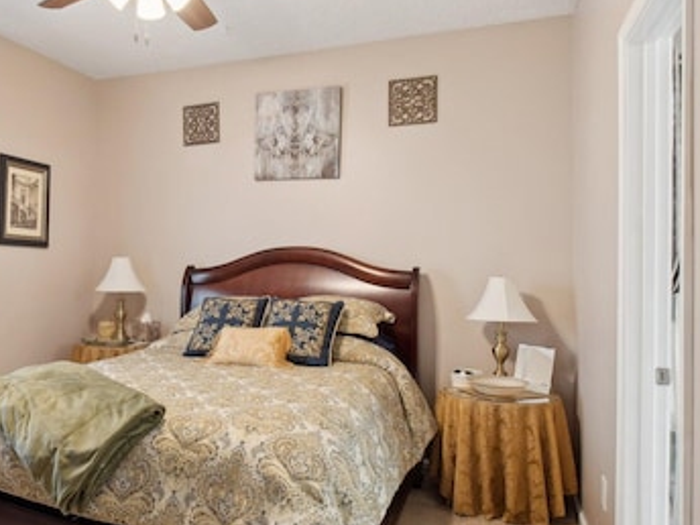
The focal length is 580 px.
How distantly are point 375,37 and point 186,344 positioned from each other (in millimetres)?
2299

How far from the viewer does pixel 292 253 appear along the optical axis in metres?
3.88

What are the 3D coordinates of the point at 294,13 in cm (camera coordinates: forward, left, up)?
(340, 35, 145)

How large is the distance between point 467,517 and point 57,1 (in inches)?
126

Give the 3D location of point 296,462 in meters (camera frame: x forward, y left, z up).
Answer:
(1.70, 0.17, -0.60)

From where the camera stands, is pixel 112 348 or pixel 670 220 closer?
pixel 670 220

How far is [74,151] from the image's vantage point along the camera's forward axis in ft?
13.6

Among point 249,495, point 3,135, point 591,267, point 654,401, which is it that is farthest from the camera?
point 3,135

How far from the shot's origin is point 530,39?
370 centimetres

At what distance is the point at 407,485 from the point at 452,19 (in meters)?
2.73

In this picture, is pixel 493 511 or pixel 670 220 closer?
pixel 670 220

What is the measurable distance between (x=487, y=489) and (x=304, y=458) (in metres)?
1.67

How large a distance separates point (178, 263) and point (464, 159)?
2126 millimetres

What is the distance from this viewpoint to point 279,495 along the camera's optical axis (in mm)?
1629

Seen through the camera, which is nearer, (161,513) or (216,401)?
(161,513)

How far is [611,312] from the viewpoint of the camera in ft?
7.75

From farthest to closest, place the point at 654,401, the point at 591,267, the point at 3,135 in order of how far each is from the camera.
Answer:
the point at 3,135 → the point at 591,267 → the point at 654,401

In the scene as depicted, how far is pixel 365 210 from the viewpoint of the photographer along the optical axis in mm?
3872

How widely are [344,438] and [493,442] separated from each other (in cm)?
130

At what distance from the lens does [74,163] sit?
4126 mm

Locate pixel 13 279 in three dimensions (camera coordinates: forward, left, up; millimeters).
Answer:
(3528, 2268, -114)

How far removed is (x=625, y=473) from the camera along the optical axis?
2.10 meters

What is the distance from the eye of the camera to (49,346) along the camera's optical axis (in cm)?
385
